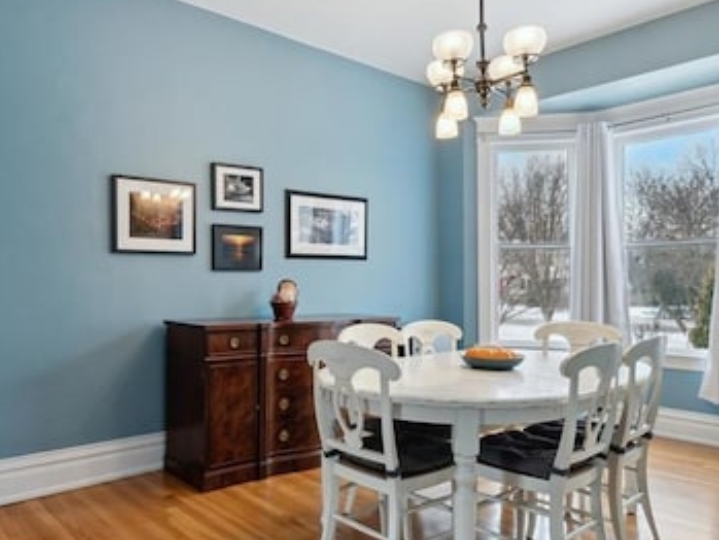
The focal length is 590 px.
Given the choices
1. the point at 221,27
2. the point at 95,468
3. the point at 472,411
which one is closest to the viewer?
the point at 472,411

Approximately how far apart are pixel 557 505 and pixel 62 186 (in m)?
2.86

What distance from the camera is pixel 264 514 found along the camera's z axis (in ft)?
9.40

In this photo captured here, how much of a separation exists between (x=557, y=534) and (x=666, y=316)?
2972 millimetres

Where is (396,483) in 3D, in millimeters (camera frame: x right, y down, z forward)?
(126, 763, 2096)

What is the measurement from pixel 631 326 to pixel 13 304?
166 inches

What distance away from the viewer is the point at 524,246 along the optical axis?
4983 mm

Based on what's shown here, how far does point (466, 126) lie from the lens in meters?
5.09

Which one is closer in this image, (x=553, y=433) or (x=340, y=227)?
(x=553, y=433)

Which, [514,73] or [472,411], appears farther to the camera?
[514,73]

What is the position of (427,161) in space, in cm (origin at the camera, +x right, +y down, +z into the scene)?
(58, -95, 524)

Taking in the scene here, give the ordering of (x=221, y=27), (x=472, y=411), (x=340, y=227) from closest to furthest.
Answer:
(x=472, y=411)
(x=221, y=27)
(x=340, y=227)

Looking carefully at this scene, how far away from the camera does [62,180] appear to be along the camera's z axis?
3147 mm

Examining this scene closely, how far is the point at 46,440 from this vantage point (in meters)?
3.07

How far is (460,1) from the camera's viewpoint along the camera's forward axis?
12.3 feet

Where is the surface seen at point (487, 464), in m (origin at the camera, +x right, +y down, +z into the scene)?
(0.48, 0.75, 2.28)

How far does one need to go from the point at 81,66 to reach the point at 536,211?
11.6 feet

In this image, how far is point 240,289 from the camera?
154 inches

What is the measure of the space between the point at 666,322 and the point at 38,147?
4.41 meters

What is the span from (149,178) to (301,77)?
4.68 feet

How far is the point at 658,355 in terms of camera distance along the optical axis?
8.10ft

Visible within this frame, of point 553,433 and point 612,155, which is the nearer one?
point 553,433

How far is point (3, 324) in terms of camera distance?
2.93 meters
